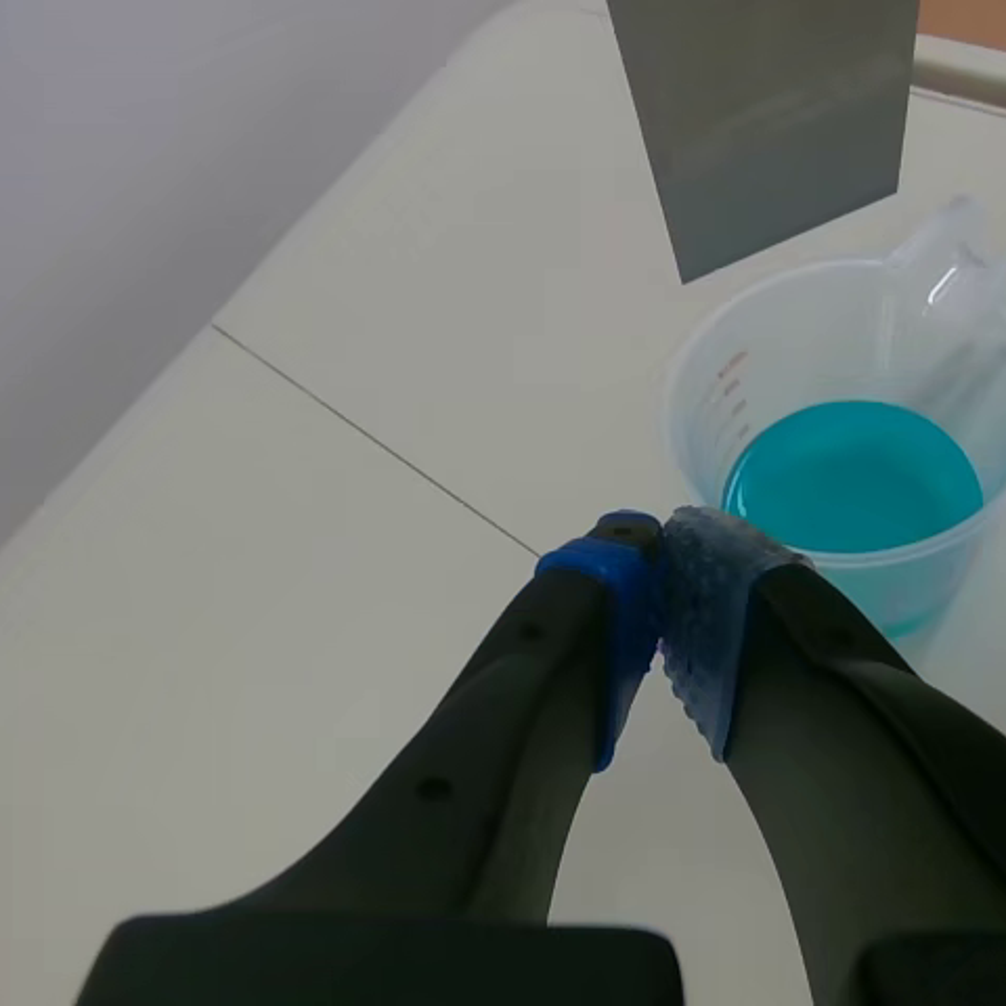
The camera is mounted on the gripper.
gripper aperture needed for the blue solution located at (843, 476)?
7.7 centimetres.
